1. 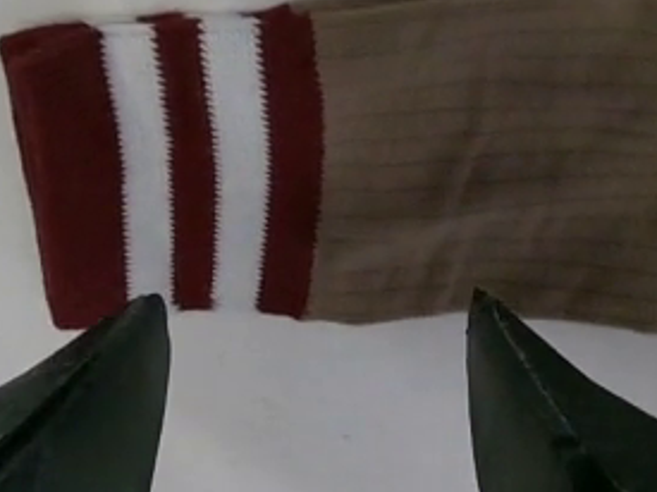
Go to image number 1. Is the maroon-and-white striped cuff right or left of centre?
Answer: left
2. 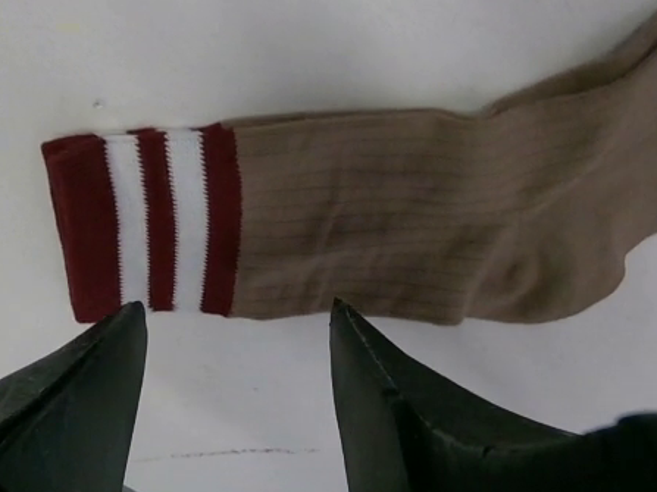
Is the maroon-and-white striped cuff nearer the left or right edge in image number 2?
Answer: left
